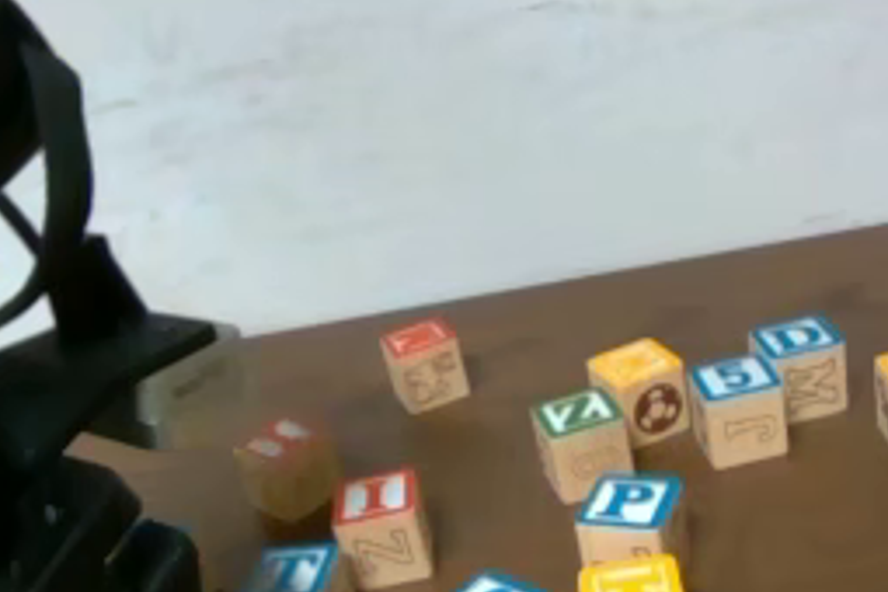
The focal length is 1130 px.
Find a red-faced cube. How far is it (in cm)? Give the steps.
Pixel: (381, 527)
Endpoints: (369, 480), (393, 582)
Apparent size = √((393 - 369)² + (582 - 480)²) = 105 px
Actual size ≈ 3.8 cm
Depth = focal length × actual size / apparent size = 1130 × 3.8 / 105 = 40.9 cm
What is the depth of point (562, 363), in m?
0.533
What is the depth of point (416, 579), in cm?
41.3
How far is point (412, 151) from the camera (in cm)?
58.7
